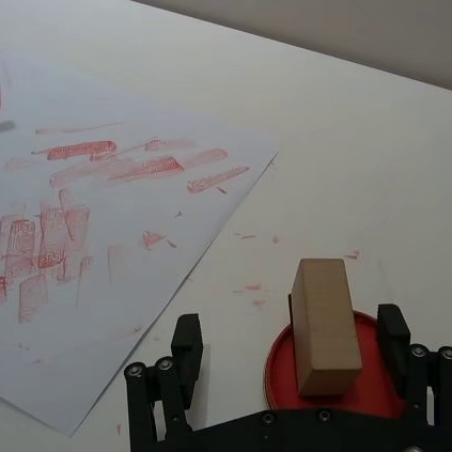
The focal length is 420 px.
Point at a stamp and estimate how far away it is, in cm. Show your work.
Location: (322, 326)
Opposite edges: (318, 258), (331, 395)
Apparent span = sqrt((331 - 318)^2 + (395 - 258)^2) = 138 px
Physical span ≈ 5.5 cm
Depth = focal length * physical span / apparent span = 420 * 5.5 / 138 = 16.7 cm
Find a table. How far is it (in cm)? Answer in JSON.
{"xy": [450, 171], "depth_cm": 28.7}
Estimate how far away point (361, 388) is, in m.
0.18
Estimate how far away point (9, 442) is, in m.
0.17
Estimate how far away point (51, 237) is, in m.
0.24
